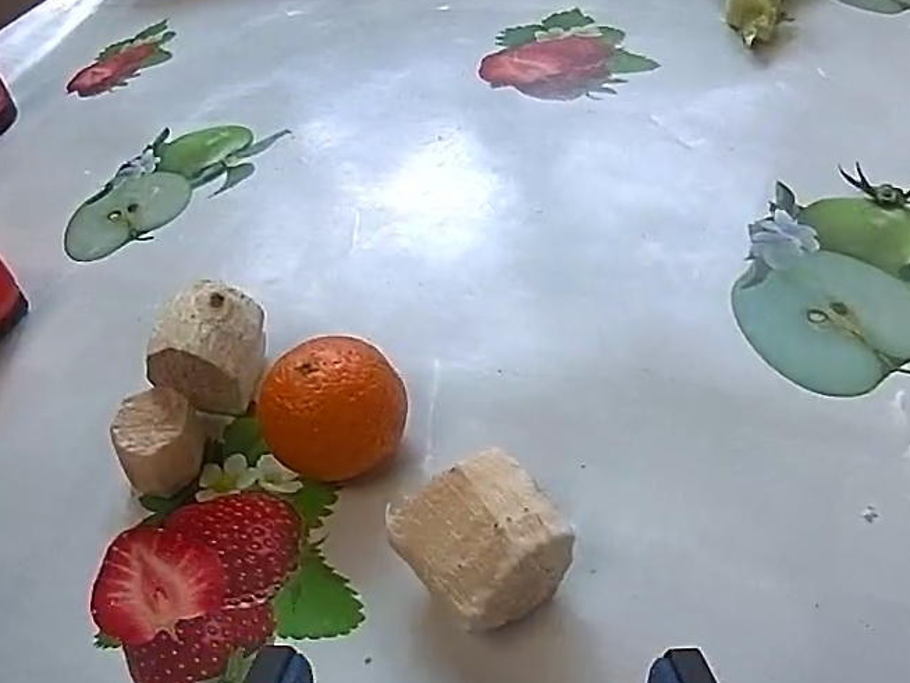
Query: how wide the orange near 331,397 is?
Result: around 3.6 centimetres
